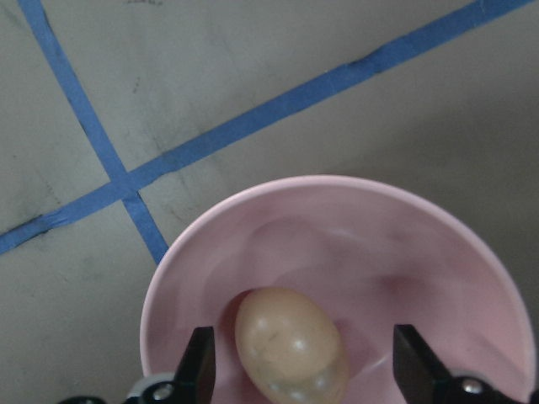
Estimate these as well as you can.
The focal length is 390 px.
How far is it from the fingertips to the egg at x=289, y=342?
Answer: The gap is 0.8 cm.
